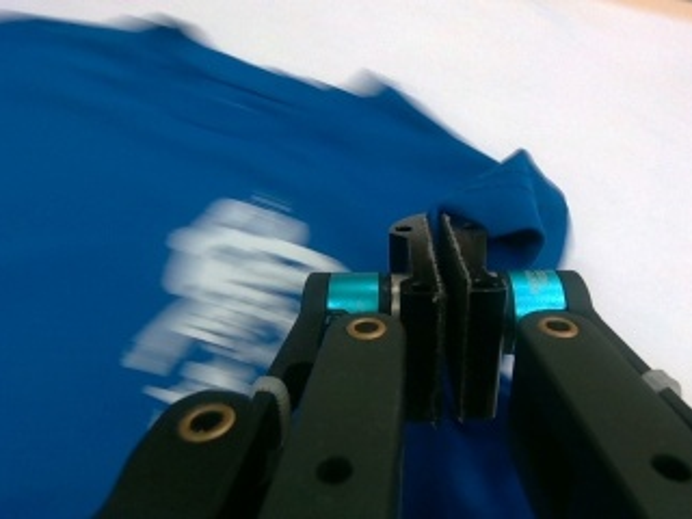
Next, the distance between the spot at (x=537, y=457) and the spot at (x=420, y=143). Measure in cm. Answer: 16
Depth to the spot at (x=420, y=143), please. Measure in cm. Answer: 21
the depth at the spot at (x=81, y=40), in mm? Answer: 282
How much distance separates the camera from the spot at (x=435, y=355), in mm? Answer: 91
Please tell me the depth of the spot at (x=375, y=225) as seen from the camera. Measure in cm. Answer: 18
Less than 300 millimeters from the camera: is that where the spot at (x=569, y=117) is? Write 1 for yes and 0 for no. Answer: 1
